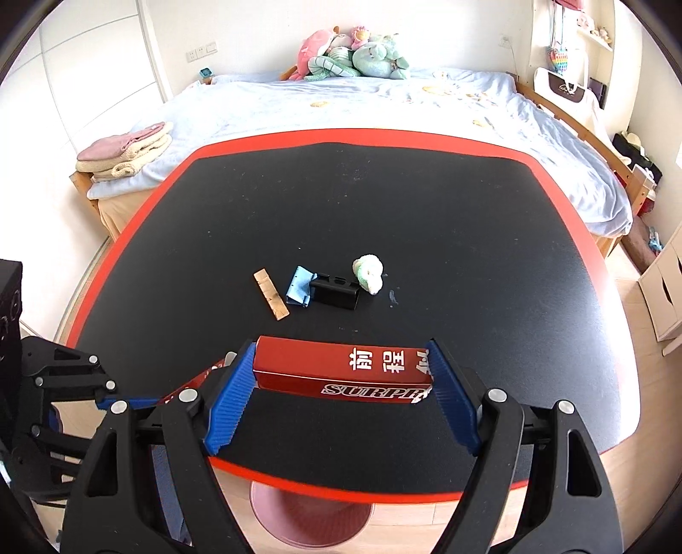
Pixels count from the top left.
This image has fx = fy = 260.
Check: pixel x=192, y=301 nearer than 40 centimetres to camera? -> Yep.
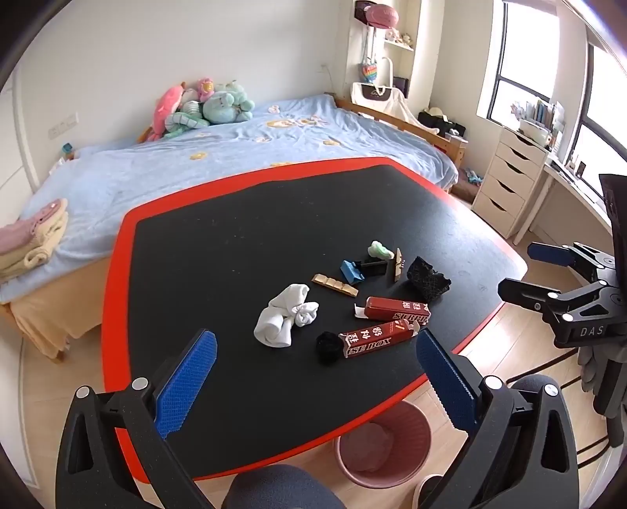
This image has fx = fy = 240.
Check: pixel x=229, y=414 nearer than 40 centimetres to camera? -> Yep.
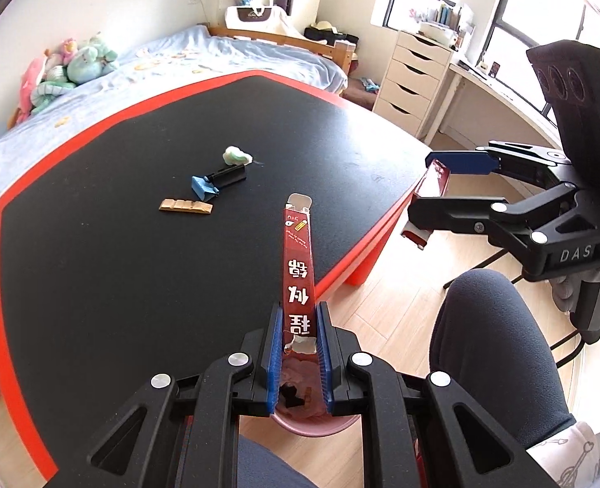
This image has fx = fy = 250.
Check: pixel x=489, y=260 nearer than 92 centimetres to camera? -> Yep.
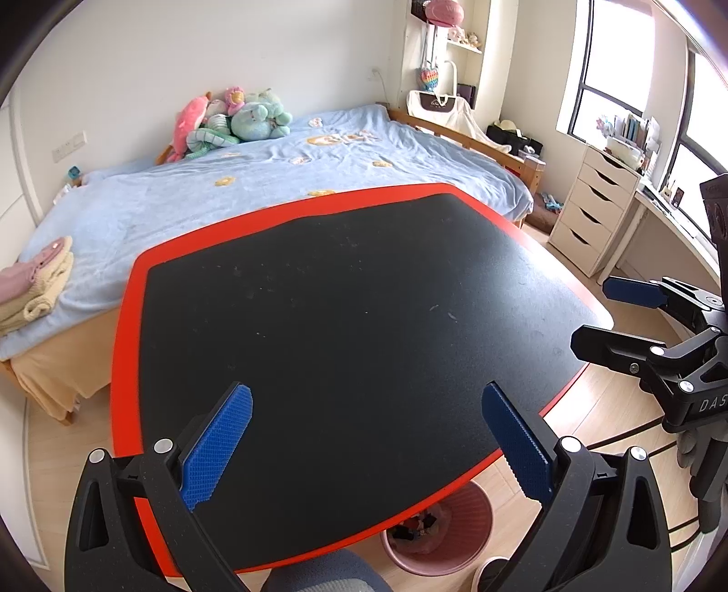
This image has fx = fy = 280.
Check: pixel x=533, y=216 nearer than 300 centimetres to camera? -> Yep.
